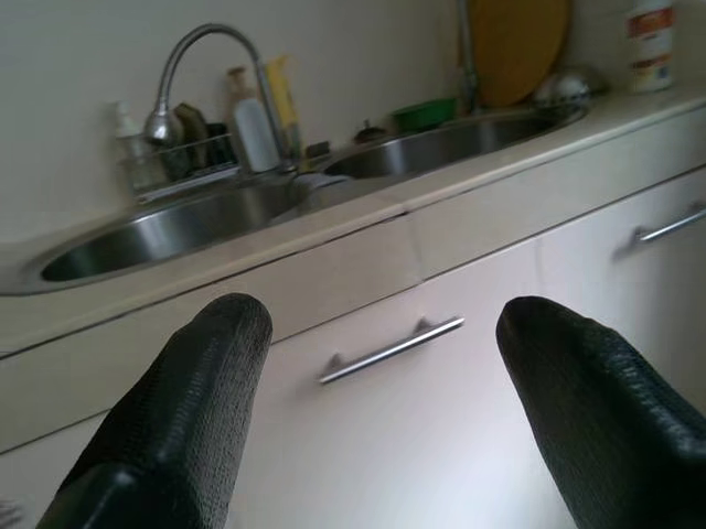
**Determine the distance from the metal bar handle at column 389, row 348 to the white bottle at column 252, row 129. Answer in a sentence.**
It comes to 56.5 cm.

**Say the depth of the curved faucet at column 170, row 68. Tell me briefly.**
Around 62.2 cm.

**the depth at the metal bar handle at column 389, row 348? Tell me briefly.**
About 40.9 cm from the camera.

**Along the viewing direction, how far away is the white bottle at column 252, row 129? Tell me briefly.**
About 81.7 cm from the camera.

